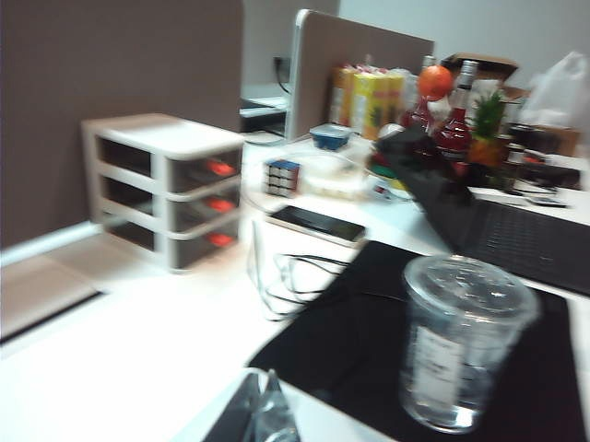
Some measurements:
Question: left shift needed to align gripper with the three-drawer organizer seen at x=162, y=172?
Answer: Yes

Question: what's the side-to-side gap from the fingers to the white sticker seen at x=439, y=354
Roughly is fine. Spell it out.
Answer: Right by eleven centimetres

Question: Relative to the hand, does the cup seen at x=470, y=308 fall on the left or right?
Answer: Right

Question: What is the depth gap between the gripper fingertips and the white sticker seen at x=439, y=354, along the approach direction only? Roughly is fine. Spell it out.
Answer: Sixteen centimetres

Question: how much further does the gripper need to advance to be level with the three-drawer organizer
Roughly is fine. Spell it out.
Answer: Thirty-seven centimetres

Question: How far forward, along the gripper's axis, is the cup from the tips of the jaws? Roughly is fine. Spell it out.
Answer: Sixteen centimetres

